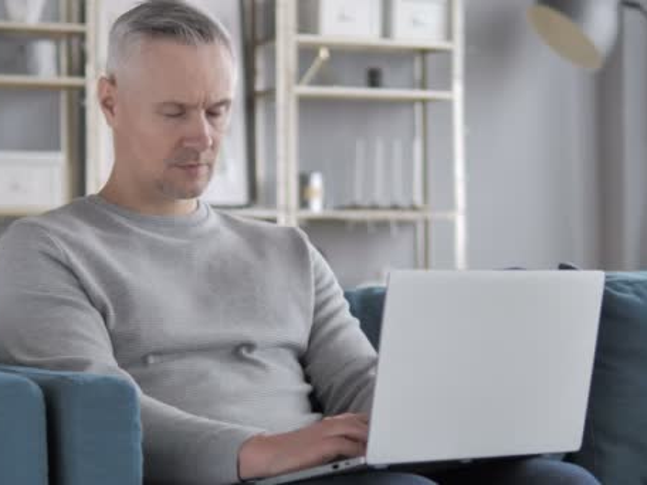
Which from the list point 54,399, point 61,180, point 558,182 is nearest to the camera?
point 54,399

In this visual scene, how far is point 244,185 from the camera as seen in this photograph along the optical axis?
4.73m

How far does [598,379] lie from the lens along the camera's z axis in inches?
82.2

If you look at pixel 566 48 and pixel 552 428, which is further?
pixel 566 48

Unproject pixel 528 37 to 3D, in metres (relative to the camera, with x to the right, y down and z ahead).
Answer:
(0.83, -0.83, 5.28)

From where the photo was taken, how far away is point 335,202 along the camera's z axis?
16.4 ft

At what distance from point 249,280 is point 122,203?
0.21 m

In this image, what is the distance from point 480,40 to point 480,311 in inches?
150

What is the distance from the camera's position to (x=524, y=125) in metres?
5.27

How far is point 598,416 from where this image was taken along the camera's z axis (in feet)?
6.80

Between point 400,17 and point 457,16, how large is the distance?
21 centimetres

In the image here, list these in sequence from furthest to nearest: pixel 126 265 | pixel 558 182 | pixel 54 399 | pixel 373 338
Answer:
pixel 558 182
pixel 373 338
pixel 126 265
pixel 54 399

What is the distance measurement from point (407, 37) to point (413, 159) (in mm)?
587

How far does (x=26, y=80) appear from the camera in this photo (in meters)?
4.32

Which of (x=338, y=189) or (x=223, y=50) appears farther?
(x=338, y=189)

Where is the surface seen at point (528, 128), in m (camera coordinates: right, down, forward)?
(0.83, -0.46, 5.28)

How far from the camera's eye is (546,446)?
165cm

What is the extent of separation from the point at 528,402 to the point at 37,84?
3104 millimetres

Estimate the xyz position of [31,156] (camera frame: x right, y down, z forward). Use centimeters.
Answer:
(-96, -28, 432)

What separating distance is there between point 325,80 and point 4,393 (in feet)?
11.5

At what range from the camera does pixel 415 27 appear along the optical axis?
4.71m

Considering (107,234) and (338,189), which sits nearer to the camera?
(107,234)

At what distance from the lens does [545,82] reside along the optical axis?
5.30 meters
